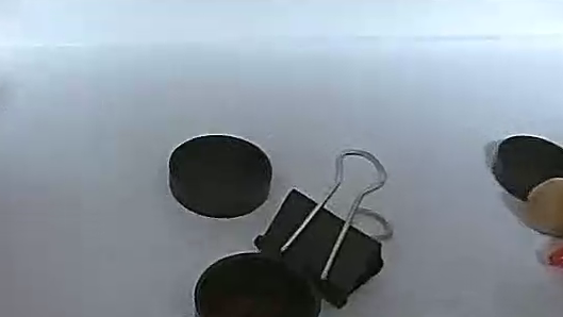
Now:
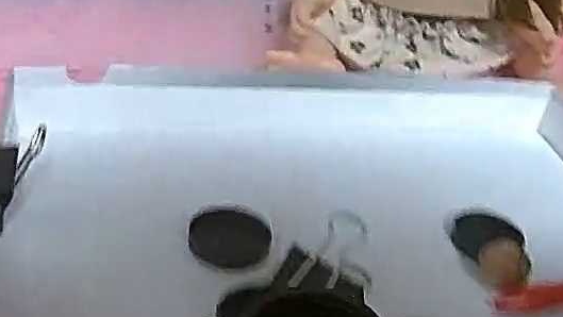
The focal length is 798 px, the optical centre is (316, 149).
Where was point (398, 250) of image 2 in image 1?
[428, 187]
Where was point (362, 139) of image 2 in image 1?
[385, 50]
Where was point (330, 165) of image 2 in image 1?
[347, 81]
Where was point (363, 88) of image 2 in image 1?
out of view
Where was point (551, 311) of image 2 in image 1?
out of view
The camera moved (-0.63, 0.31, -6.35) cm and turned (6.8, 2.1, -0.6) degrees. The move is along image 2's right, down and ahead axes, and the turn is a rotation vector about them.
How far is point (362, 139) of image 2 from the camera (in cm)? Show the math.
Same point in image 1: (385, 50)
Lens distortion: small
With the camera's turn undone = (385, 50) rotated by (-6.8, -2.1, 0.6) degrees = (356, 146)
Shift in y = 146 - 139 = 7 px, too small to triangulate
Depth ≈ 40.5 cm
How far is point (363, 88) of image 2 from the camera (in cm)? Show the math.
Same point in image 1: out of view, so can't triangulate
Depth ≈ 41.0 cm
